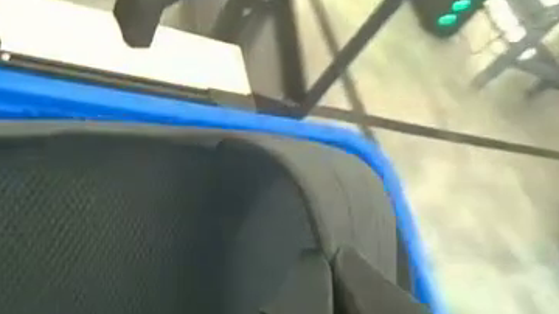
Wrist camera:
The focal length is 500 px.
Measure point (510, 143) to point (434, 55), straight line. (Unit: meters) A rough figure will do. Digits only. 0.7
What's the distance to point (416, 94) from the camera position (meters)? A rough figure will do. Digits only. 2.7
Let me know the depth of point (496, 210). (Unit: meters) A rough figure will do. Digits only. 2.4
